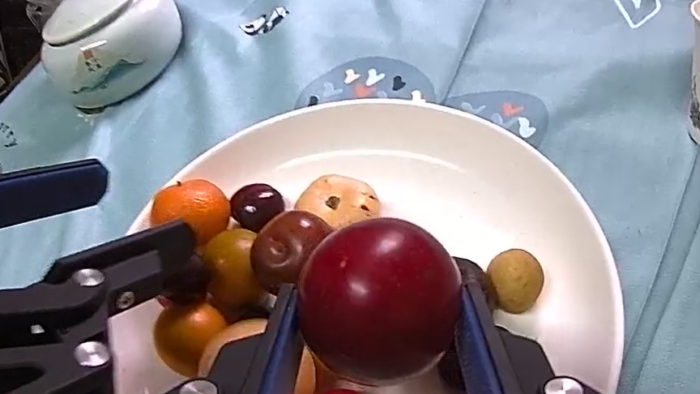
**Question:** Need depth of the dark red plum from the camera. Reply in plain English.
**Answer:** The dark red plum lies at roughly 9.8 cm from the camera.

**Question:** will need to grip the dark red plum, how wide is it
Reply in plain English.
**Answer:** The estimated width of the dark red plum is 3.5 cm.

